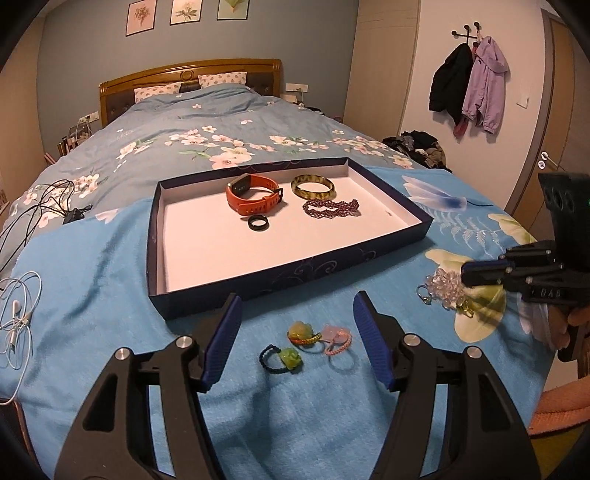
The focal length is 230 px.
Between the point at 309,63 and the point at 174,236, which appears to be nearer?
the point at 174,236

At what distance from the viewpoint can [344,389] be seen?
0.405 ft

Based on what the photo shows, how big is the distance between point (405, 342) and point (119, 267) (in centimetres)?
23.8

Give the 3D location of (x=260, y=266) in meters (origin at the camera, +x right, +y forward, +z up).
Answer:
(-0.034, 0.201, -0.025)

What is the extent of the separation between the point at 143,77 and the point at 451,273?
239.6 centimetres

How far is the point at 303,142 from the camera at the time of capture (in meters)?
0.83

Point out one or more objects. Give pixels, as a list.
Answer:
- clear bead bracelet [444, 290]
- orange watch [254, 196]

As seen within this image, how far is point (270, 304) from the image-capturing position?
172mm

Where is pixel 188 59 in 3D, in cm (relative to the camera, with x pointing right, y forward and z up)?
(-100.7, 142.6, 165.0)

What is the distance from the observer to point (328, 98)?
7.365ft

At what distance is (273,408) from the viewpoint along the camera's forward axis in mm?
110

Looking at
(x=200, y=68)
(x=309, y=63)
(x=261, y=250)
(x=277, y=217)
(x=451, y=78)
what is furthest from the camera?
(x=309, y=63)

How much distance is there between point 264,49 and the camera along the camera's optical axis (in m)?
1.64

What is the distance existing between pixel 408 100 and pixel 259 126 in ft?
4.86

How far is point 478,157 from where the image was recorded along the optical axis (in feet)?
3.80

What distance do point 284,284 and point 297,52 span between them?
8.237ft

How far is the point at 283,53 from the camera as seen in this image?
5.661 feet

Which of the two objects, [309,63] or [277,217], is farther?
[309,63]
